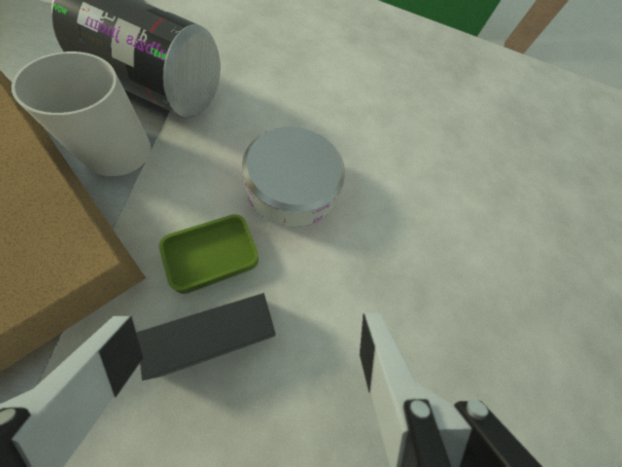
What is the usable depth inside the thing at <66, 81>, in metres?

0.063

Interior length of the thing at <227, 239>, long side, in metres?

0.061

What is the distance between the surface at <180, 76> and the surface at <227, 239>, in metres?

0.137

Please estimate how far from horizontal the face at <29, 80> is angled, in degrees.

89

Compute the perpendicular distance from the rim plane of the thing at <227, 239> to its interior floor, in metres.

0.009

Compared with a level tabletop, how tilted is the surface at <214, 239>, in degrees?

0

